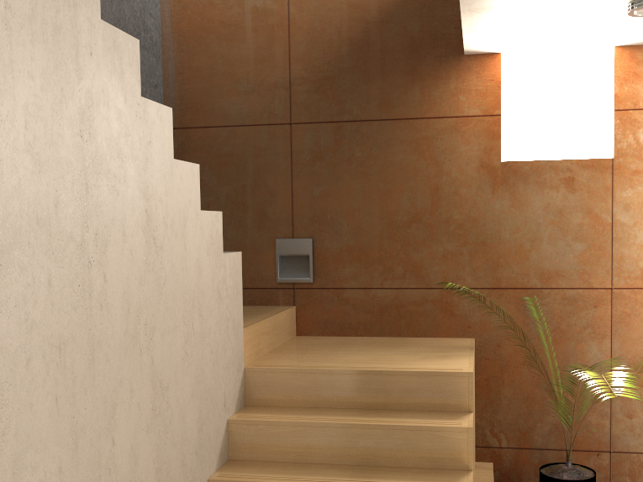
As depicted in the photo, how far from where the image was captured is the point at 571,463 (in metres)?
3.81

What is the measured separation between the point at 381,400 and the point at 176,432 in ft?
3.37

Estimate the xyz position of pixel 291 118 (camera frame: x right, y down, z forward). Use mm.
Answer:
(-177, -716, 4416)

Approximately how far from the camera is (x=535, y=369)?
415 cm

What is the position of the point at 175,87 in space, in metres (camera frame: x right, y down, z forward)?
(-0.88, -0.92, 4.56)

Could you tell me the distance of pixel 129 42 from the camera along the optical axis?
2.39 m

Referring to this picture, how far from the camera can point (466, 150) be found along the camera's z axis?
13.8 ft

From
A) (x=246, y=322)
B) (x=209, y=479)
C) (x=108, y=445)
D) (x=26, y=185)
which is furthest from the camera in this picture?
(x=246, y=322)

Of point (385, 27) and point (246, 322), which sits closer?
point (246, 322)

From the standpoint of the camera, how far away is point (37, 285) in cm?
187

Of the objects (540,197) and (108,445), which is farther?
(540,197)

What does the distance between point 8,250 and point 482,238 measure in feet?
9.65

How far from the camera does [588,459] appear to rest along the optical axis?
4.10m

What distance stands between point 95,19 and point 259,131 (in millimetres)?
2292

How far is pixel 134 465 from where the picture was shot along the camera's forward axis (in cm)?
235

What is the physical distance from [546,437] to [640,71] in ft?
6.82

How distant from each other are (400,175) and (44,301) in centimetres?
271

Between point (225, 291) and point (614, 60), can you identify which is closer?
point (225, 291)

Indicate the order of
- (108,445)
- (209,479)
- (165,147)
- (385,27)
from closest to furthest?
(108,445)
(165,147)
(209,479)
(385,27)

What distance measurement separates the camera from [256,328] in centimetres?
366

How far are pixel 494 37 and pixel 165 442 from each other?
2.57 metres

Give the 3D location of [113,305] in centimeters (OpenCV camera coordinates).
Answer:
(-62, 19, 224)

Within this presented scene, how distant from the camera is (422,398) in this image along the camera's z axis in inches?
130
